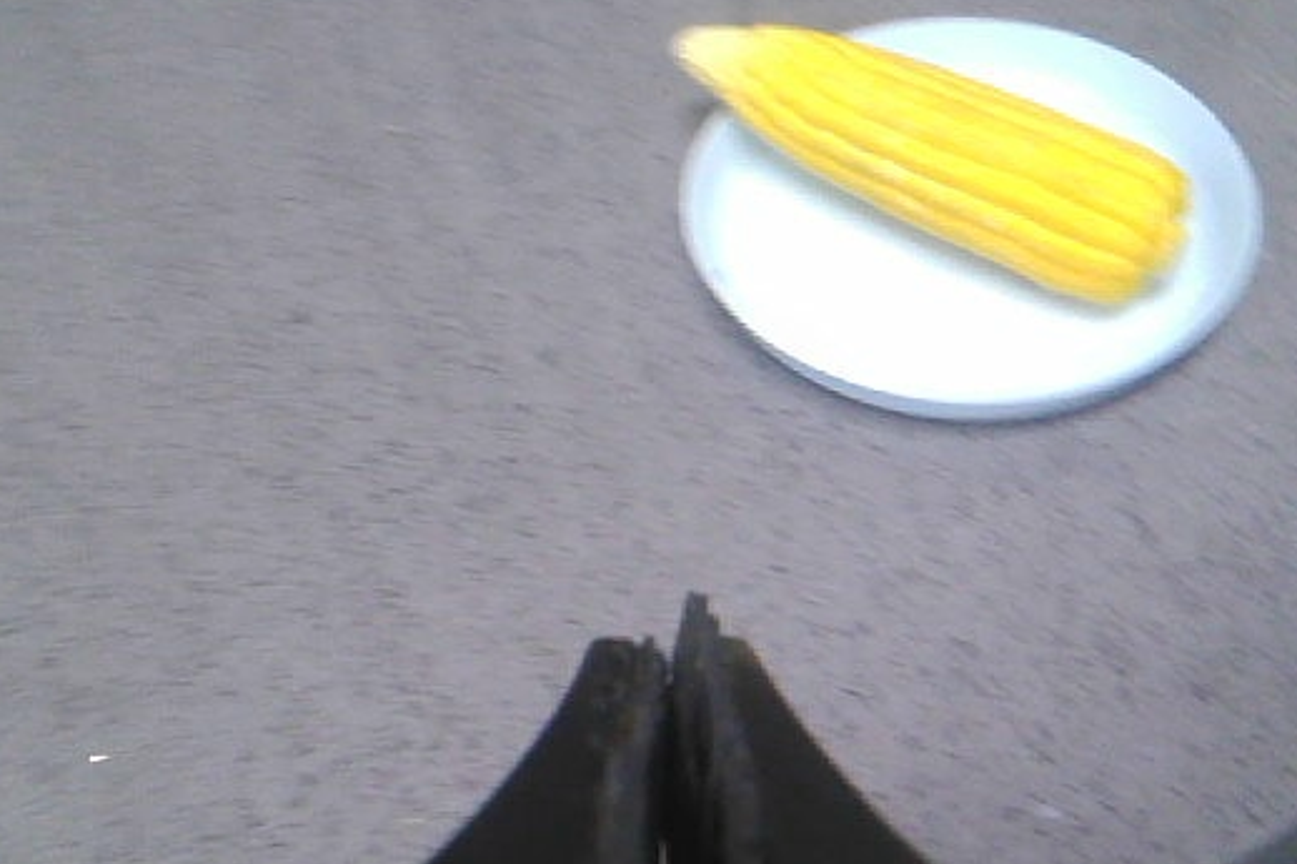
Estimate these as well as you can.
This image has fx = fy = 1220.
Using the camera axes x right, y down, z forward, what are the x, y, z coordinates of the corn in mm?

[119, -73, 371]

